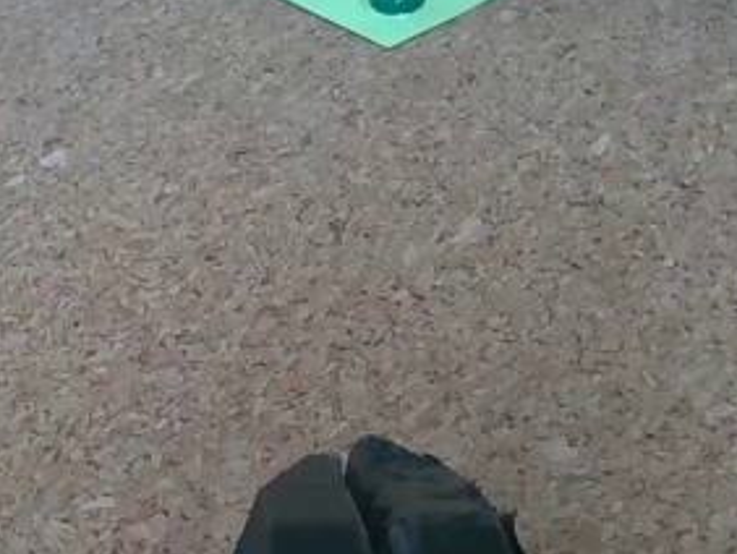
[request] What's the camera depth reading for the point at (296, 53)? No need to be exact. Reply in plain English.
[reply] I'd say 0.17 metres.
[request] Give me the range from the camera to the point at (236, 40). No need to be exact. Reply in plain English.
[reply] The camera is 0.17 metres from the point at (236, 40).
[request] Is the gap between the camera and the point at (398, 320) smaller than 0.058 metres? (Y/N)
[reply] N
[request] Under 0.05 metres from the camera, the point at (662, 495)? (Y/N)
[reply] N
